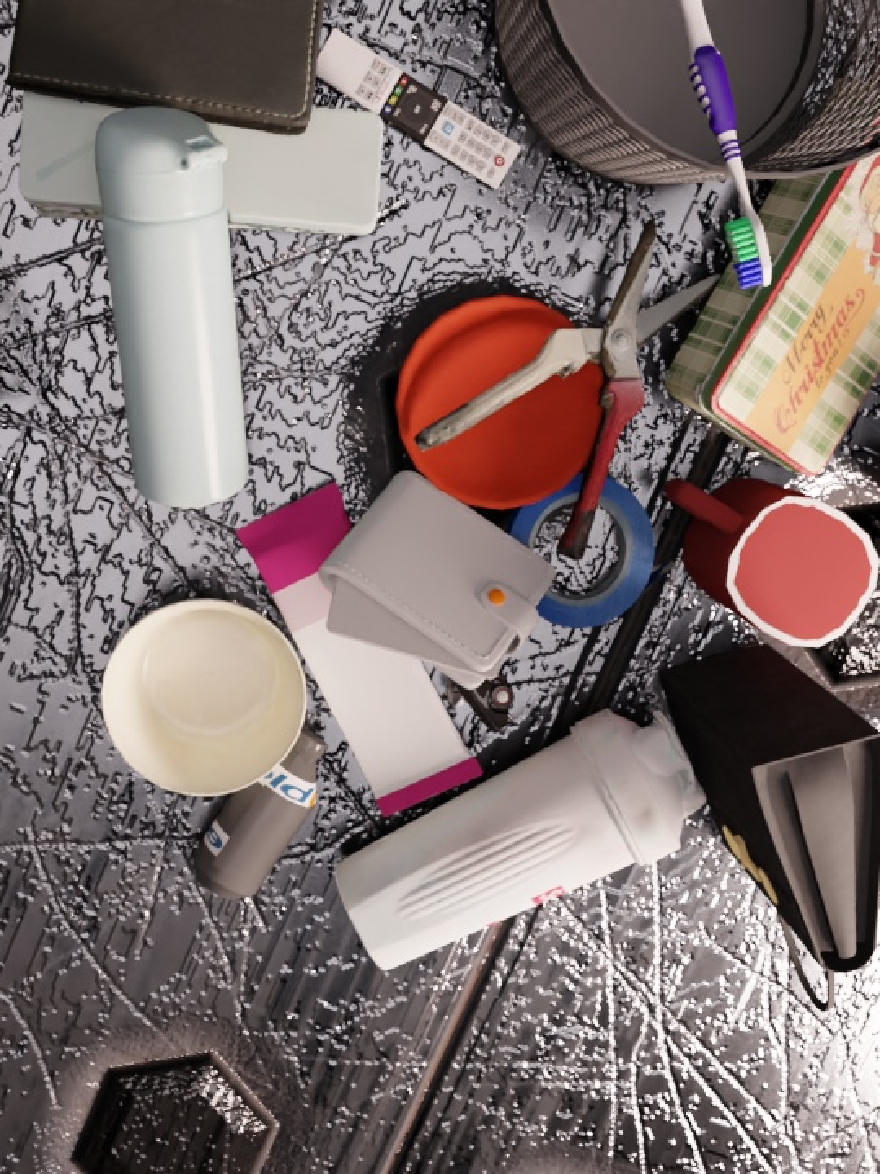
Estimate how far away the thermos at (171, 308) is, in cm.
80.5
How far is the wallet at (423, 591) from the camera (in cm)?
85.4
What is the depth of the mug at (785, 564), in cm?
87.6
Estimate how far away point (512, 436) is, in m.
0.859
